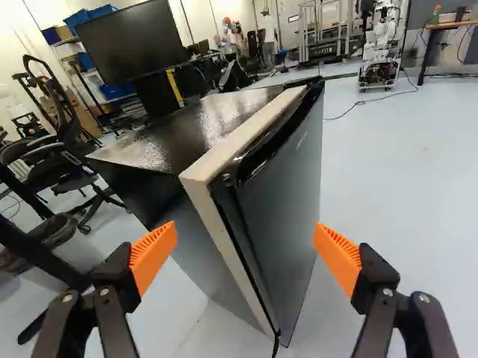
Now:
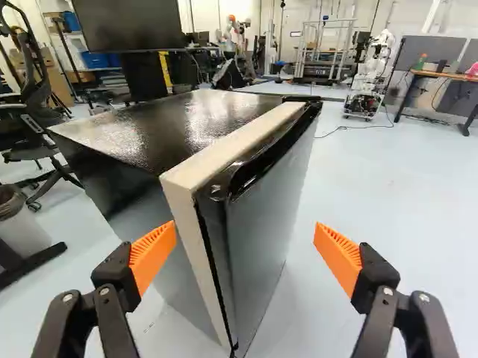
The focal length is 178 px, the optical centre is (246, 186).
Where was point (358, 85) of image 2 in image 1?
[369, 54]
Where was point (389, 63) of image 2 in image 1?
[401, 23]
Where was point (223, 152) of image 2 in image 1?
[230, 145]
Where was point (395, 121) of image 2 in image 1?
[419, 83]
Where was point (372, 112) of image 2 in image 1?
[391, 79]
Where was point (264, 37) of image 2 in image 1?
[261, 30]
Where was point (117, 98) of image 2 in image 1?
[138, 121]
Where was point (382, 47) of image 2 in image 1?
[387, 9]
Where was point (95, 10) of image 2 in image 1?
[104, 46]
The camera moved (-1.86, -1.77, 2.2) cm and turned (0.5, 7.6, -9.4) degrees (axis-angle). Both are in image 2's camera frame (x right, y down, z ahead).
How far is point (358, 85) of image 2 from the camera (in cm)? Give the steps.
Match in image 1: (369, 54)
Lens distortion: small
Corrected for the turn = (369, 54) rotated by (-0.5, -7.6, 9.4) degrees = (354, 85)
Shift in x = 354 - 358 = -4 px, too small to triangulate
Depth by eye ≈ 269.5 cm
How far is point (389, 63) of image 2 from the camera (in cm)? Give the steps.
Match in image 1: (401, 23)
Lens distortion: too large to triangulate
Depth by eye ≈ 279.1 cm
